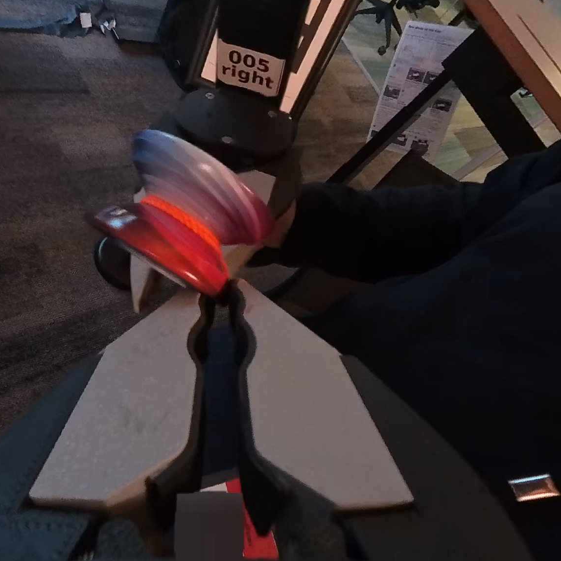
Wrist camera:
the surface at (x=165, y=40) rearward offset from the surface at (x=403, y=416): 1.936 meters
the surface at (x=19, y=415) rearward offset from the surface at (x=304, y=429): 0.918 meters
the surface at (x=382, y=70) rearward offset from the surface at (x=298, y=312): 2.943 meters
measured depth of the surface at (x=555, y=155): 0.350 meters
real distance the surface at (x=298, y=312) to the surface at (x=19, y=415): 0.881 meters
